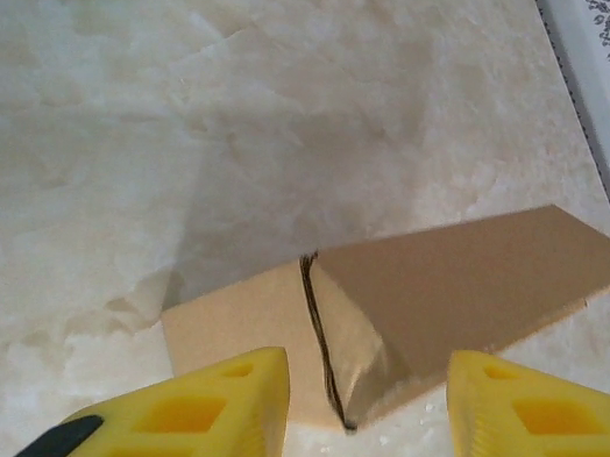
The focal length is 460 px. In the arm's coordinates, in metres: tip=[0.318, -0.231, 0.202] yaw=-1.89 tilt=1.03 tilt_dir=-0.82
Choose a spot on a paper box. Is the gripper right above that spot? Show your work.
Paper box: at (368, 316)
Spot straight below the gripper: (135, 383)
Error right in the image ≈ 0.013 m
Error up in the image ≈ 0.015 m
Image right, in the arm's axes = (cos(yaw), sin(yaw)) = (cos(-1.89), sin(-1.89)) = (-0.314, -0.949)
Image up, in the arm's axes = (-sin(yaw), cos(yaw)) = (0.949, -0.314)
Move = error right × image right + error up × image up = 0.013 × (-0.314, -0.949) + 0.015 × (0.949, -0.314) = (0.010, -0.017) m
New position = tip + move = (0.318, -0.231) + (0.010, -0.017) = (0.328, -0.248) m
Distance to move = √(0.010² + (-0.017)²) = 0.01972 m
Lined up (within 0.02 m)? 0.01972 < 0.02, so yes
